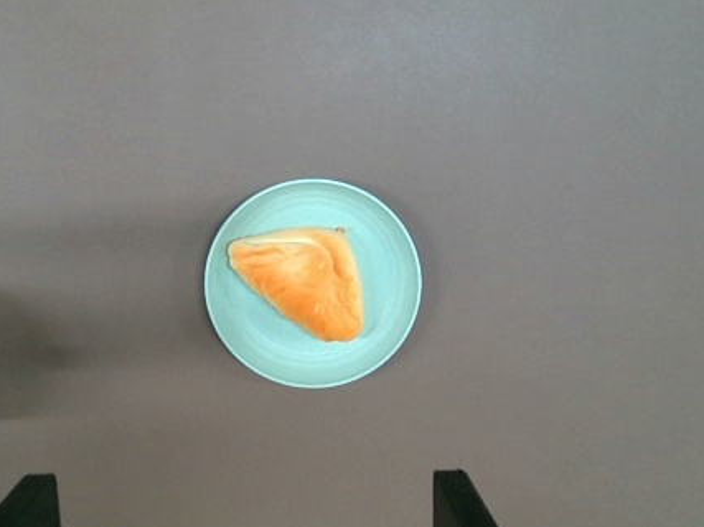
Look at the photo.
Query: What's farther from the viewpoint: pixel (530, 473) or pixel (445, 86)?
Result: pixel (530, 473)
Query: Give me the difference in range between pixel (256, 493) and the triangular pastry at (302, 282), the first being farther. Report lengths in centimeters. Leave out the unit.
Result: 9.4
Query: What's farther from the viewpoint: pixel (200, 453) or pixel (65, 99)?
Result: pixel (200, 453)
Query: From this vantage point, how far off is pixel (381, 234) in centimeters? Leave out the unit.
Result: 59.6
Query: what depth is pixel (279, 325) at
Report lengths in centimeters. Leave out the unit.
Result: 60.8
